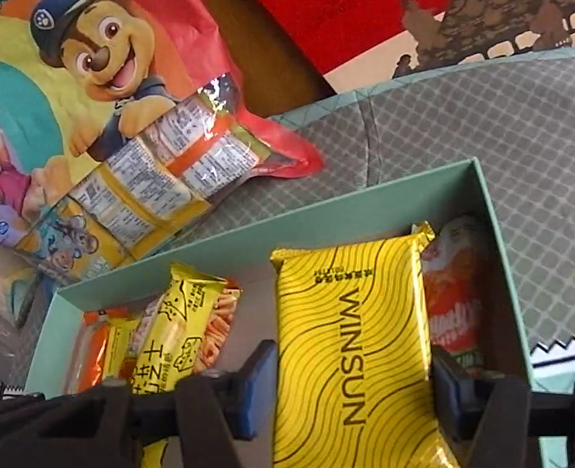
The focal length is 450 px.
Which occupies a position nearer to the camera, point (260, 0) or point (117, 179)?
point (260, 0)

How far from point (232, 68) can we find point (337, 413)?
304mm

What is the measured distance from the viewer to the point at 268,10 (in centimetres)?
33.1

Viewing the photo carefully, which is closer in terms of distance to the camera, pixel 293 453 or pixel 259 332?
pixel 293 453

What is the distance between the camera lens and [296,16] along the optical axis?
33.5 cm

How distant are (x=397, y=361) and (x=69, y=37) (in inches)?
14.25

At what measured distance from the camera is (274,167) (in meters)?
0.394

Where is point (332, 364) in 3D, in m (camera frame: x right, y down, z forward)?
(0.013, 0.039, 0.131)

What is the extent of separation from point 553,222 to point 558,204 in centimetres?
1.4

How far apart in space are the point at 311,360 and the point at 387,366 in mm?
23

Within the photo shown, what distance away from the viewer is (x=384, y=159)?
35.5 cm

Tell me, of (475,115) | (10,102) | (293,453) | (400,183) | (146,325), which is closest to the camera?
(293,453)

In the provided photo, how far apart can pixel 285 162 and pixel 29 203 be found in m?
0.255

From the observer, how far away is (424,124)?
1.136 ft

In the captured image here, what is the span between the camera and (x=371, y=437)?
0.382ft

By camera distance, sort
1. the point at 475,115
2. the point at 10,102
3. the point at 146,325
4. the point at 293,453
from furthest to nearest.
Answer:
1. the point at 10,102
2. the point at 475,115
3. the point at 146,325
4. the point at 293,453

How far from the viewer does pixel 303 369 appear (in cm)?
13.4

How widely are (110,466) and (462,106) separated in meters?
0.345

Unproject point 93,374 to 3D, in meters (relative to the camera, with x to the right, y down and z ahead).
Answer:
(-0.165, 0.114, 0.342)

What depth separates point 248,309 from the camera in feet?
1.043

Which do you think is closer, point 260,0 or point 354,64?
point 260,0

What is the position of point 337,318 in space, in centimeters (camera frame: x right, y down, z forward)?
(1.5, 2.6, 13.9)

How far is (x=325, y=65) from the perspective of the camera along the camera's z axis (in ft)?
1.212
